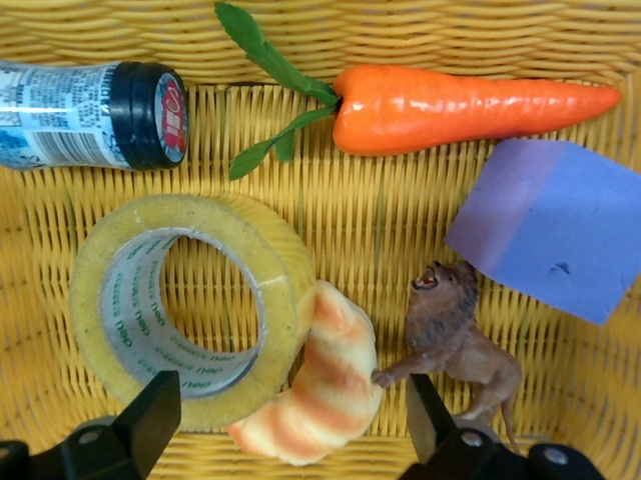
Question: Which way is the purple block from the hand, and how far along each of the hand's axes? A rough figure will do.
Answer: right 0.10 meters / up 0.06 meters / forward 0.00 meters

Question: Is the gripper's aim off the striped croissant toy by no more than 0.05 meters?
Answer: yes

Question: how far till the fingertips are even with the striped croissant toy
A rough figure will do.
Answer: 0.05 meters

